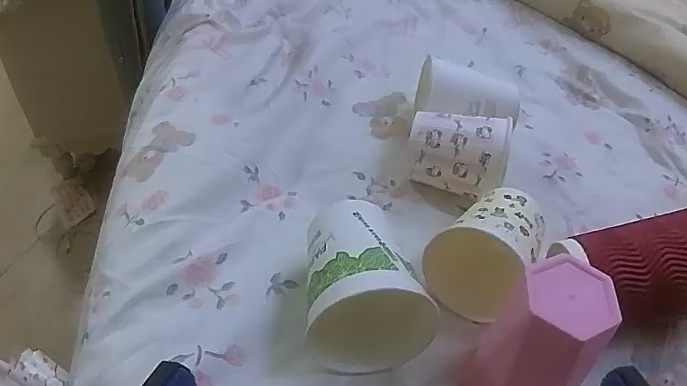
### What is the depth value of the printed white cup @ <374, 317>? Use cm. Digits only.
24

### What is the depth value of the red corrugated paper cup @ <678, 264>? Use cm. Digits only.
27

### What is the depth value of the plain white cup @ <451, 87>? Use cm. Digits only.
37

### is the printed white cup @ <374, 317> over 2.4 cm wide
yes

### How long is the printed white cup @ <374, 317>, as best you can tell? Use cm. Digits only.
10

### If you stretched a string from the red corrugated paper cup @ <678, 264> straight to the plain white cup @ <451, 87>, how long would it be? Use cm. Digits only.
22

